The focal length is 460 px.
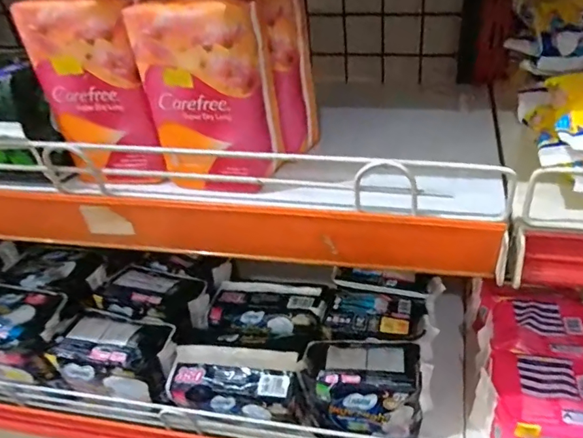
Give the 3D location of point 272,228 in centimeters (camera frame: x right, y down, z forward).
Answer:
(-1.2, 0.8, 35.5)

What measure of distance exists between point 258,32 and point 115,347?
35.7 cm

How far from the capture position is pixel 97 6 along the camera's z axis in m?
0.330

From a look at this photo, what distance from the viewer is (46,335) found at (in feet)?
1.787

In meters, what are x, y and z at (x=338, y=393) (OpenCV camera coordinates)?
(0.048, 0.171, 0.445)

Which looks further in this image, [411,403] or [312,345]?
[312,345]

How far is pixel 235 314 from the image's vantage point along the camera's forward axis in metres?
0.586

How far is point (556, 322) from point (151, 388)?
45.1cm

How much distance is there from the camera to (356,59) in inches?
24.80

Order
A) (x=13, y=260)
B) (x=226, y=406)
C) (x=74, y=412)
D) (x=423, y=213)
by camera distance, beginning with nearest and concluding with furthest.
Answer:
(x=423, y=213) → (x=226, y=406) → (x=74, y=412) → (x=13, y=260)

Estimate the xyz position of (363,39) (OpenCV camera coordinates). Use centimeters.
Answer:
(9.7, -23.3, 61.4)

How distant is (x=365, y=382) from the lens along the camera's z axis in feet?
1.446

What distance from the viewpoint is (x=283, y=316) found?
568 millimetres

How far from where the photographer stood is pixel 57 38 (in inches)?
13.31

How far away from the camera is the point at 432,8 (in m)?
0.570

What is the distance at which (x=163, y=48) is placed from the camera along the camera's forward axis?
0.323 metres

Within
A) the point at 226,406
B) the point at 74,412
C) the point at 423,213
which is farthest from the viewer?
the point at 74,412

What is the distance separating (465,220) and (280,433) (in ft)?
1.107

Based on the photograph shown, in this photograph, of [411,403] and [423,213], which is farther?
[411,403]

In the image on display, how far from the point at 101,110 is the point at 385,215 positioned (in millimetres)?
218

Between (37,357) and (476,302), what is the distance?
1.669ft

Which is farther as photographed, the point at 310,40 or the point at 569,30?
the point at 310,40

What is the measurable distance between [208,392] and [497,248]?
1.138 ft
